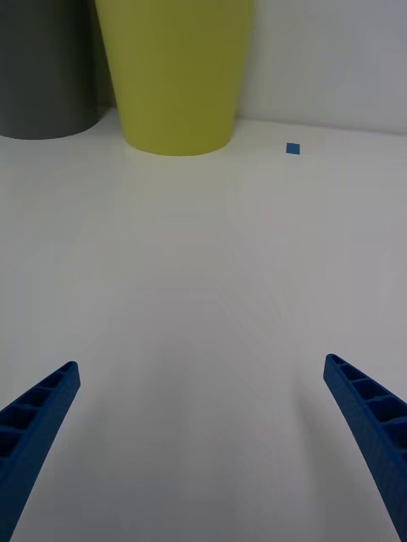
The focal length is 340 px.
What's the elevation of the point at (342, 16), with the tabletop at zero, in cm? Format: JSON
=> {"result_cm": 14.6}
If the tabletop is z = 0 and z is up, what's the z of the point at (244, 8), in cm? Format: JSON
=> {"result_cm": 15.7}
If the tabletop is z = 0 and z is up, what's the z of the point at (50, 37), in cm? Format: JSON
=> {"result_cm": 12.0}
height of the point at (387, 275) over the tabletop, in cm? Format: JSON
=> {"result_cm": 0.0}
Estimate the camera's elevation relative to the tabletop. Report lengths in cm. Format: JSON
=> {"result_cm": 18.5}
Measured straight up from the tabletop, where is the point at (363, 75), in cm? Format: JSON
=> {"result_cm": 7.9}
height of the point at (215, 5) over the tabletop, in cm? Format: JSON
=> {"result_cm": 16.0}
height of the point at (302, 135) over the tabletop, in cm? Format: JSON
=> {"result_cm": 0.0}
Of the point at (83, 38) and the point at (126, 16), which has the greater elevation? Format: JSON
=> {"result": "point at (126, 16)"}
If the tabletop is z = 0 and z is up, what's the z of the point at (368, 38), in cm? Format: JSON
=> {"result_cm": 12.4}
